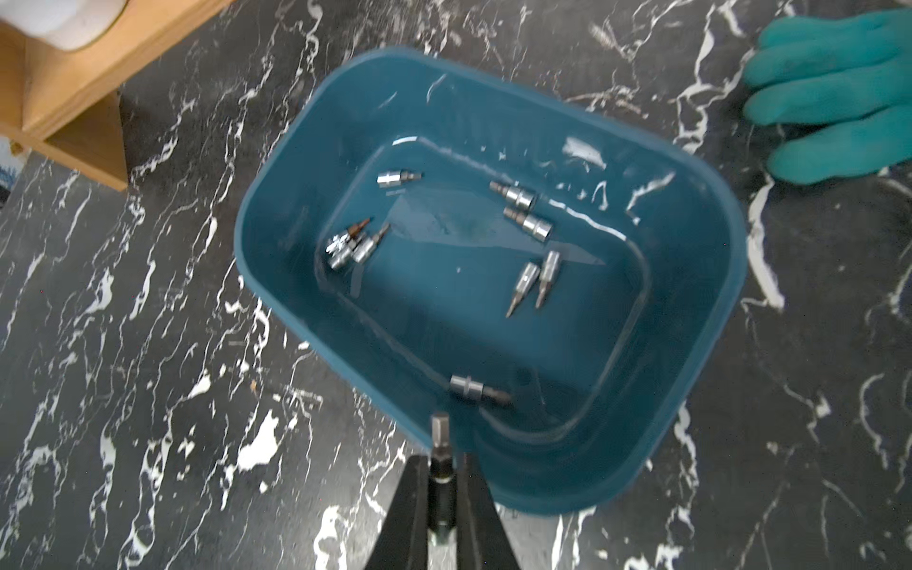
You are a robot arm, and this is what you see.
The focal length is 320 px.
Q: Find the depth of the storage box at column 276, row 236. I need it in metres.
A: Approximately 0.218 metres
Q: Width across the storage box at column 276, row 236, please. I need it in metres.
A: Approximately 0.167 metres
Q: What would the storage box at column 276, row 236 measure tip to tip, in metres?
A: Approximately 0.248 metres
